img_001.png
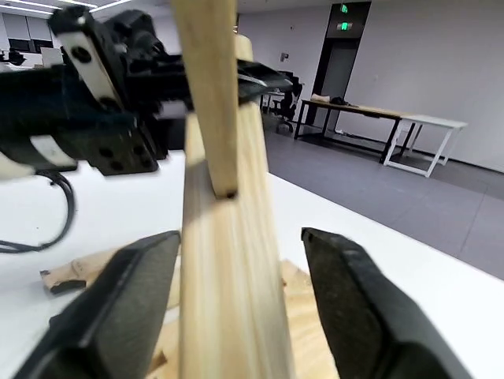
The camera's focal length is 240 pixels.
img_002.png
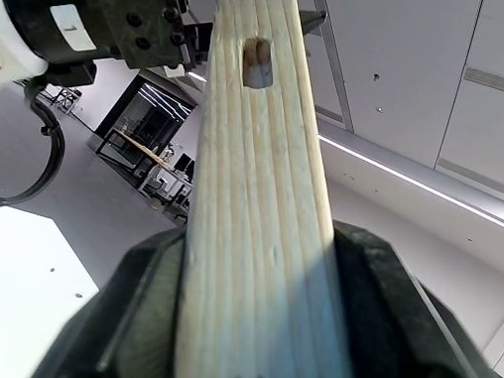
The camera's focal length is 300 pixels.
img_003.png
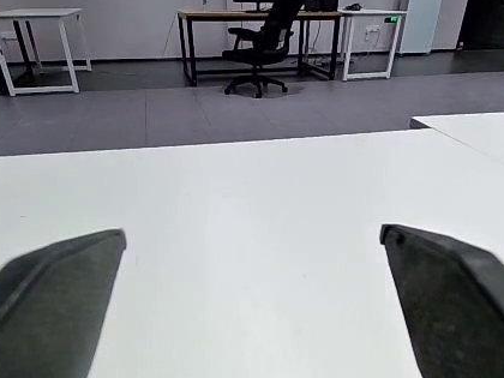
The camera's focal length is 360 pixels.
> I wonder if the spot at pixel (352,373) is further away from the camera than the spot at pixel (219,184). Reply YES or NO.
NO
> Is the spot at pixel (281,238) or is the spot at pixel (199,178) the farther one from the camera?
the spot at pixel (199,178)
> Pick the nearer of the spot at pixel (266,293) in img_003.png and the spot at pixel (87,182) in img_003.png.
the spot at pixel (266,293) in img_003.png
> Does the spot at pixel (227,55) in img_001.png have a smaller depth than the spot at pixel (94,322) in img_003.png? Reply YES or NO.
YES
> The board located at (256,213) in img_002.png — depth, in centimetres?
about 8.2 cm
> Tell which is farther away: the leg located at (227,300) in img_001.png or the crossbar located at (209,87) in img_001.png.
the leg
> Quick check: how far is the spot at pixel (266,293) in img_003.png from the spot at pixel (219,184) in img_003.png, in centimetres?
about 15.0 cm
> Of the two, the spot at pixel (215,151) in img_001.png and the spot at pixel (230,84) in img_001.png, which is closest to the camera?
the spot at pixel (230,84) in img_001.png
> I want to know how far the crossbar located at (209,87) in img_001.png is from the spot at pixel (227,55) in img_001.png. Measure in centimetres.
about 0.9 cm
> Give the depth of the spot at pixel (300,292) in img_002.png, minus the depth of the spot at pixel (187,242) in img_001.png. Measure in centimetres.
-2.8 cm
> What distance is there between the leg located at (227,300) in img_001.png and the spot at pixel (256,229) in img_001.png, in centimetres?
about 3.0 cm
